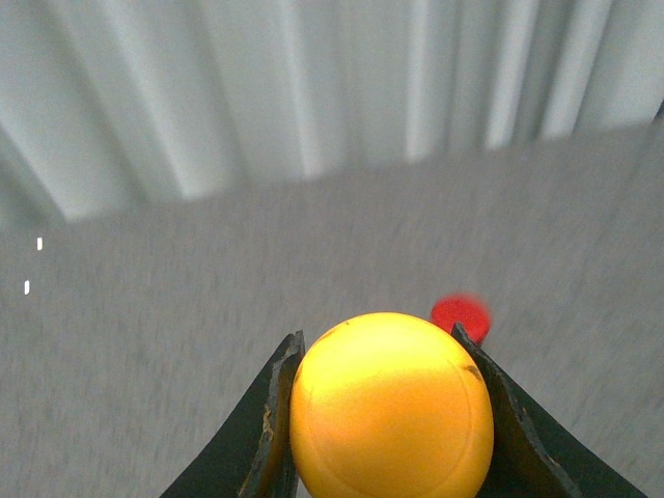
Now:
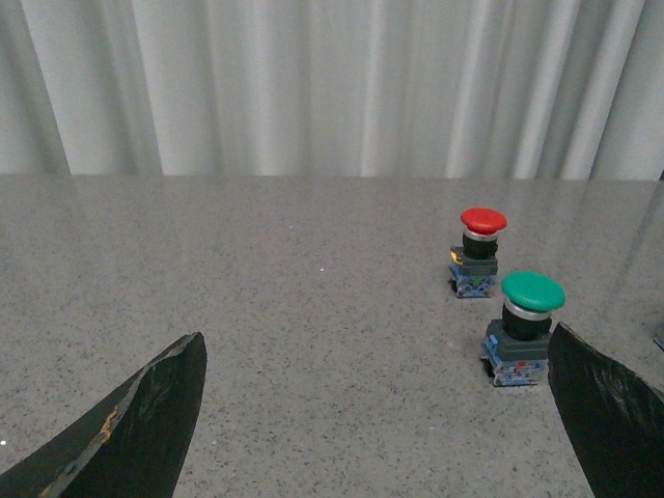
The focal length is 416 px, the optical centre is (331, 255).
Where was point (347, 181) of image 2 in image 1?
[288, 188]
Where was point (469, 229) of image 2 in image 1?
hidden
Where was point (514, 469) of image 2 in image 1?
out of view
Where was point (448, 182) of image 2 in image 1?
[410, 169]
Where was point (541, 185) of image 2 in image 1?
[518, 154]
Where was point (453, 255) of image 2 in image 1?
hidden
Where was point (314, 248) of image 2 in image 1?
[257, 332]
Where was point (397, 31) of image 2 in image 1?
out of view
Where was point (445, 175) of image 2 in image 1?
[405, 157]
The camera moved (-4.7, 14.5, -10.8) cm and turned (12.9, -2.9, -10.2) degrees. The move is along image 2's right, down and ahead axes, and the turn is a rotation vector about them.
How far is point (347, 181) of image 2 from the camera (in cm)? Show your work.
In image 1: (288, 188)
Lens distortion: small
Without the rotation = (288, 188) rotated by (-12.9, 2.9, 10.2) degrees = (314, 277)
Disparity in y = 277 - 181 = 96 px
Pixels from centre = 277 - 255 = 22 px
Depth = (focal length * move down - pixels from centre * move ahead) / disparity = (416 * 14.5 - 22 * (-10.8)) / 96 = (6032 - (-237.6)) / 96 = 6269.6 / 96 = 65.3 cm
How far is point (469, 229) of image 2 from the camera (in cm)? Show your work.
In image 1: hidden, so can't triangulate
Estimated depth ≈ 35.2 cm
